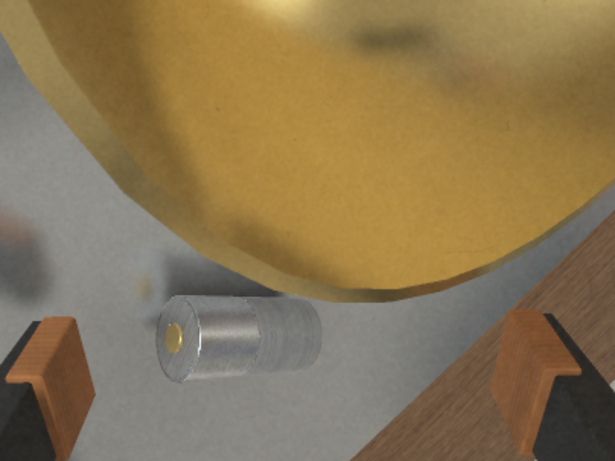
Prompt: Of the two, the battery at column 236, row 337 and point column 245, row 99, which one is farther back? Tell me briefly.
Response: The farther one is the battery at column 236, row 337.

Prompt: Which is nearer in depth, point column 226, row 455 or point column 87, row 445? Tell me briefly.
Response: Pretty sure it's point column 87, row 445.

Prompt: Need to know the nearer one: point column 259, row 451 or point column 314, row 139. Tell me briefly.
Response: I'd say point column 314, row 139.

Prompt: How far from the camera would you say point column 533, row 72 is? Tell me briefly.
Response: Looks like 141 mm.

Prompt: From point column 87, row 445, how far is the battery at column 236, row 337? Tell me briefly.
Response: It's about 72 mm.

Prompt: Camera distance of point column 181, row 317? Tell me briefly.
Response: The depth is 155 mm.

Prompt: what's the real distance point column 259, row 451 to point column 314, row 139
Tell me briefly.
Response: roughly 178 mm

